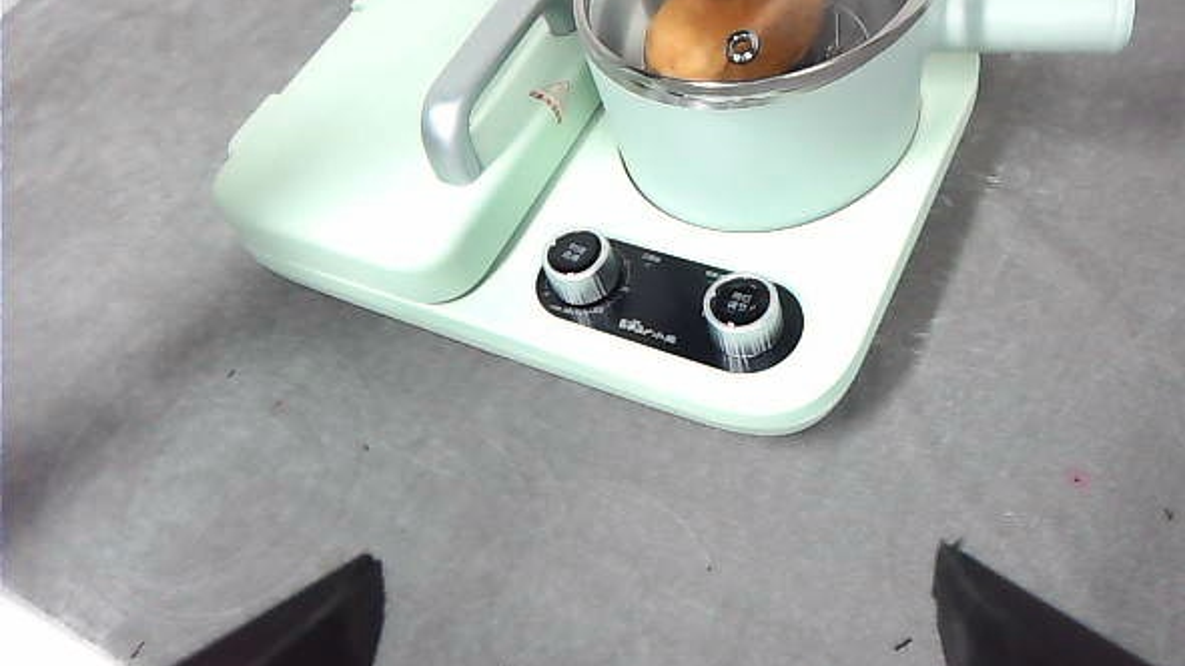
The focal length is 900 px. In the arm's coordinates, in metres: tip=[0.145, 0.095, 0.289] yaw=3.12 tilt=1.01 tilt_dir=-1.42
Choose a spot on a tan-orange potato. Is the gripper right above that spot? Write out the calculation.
Tan-orange potato: at (736, 21)
Spot straight below the gripper: below the image
Gap right in the image ≈ 0.003 m
Gap up in the image ≈ 0.297 m
Image right, in the arm's axes = (cos(yaw), sin(yaw)) = (cos(3.12), sin(3.12)) = (-1.000, 0.022)
Image up, in the arm's axes = (-sin(yaw), cos(yaw)) = (-0.022, -1.000)
Move = gap right × image right + gap up × image up = 0.003 × (-1.000, 0.022) + 0.297 × (-0.022, -1.000) = (-0.010, -0.297) m
New position = tip + move = (0.145, 0.095) + (-0.010, -0.297) = (0.135, -0.202) m
Length of the move = √((-0.010)² + (-0.297)²) = 0.297 m
Lined up (within 0.02 m)? 0.297 ≥ 0.02, so no
